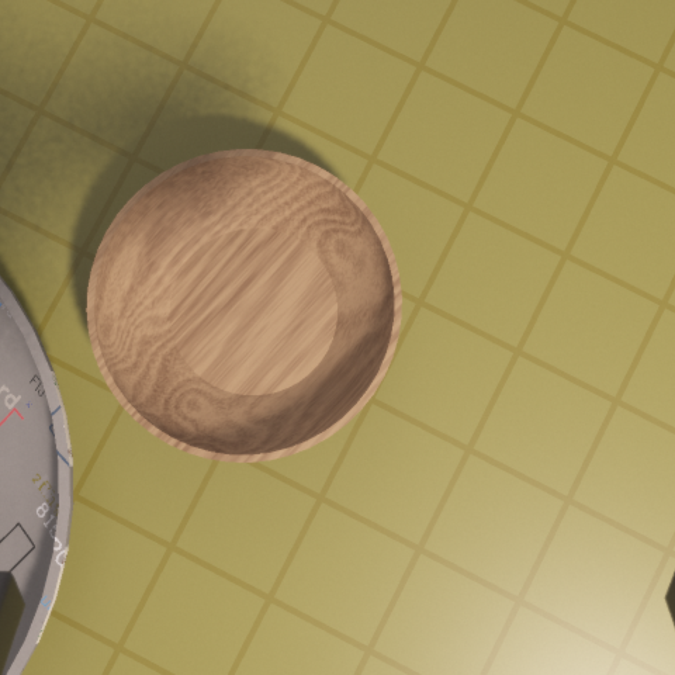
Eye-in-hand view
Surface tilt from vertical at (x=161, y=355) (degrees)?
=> 51
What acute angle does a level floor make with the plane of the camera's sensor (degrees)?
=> 5
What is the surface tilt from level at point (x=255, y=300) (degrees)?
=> 0
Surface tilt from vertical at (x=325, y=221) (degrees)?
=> 46
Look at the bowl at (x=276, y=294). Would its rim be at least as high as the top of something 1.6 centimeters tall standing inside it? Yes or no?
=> yes
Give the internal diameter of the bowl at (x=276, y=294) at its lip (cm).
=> 10.1
